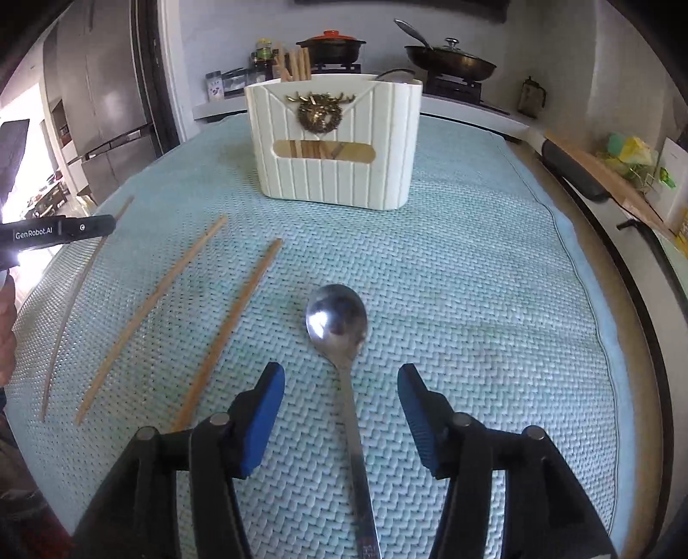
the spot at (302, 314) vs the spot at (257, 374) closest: The spot at (257, 374)
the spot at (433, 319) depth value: 6.7 inches
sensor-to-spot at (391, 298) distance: 7.1 inches
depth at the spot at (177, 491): 3.7 inches
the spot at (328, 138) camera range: 7.8 inches
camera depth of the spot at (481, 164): 13.8 inches
